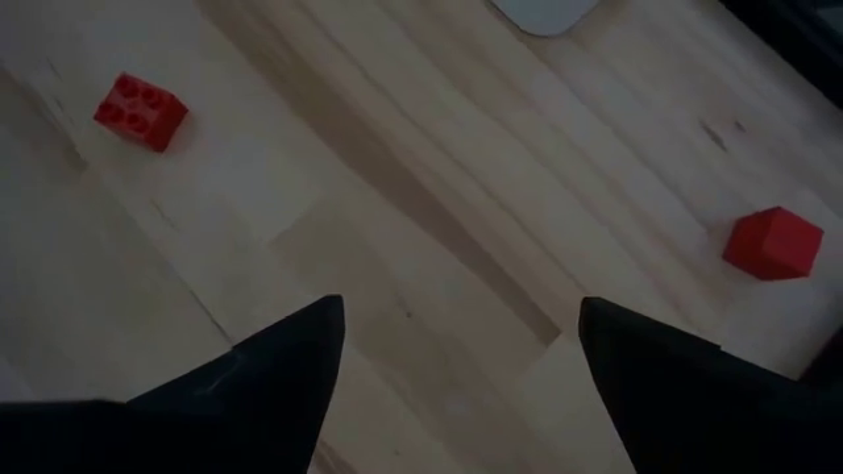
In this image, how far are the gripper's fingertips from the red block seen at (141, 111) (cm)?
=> 23.0 centimetres
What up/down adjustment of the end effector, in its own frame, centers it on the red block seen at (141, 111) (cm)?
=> up: 4.0 centimetres
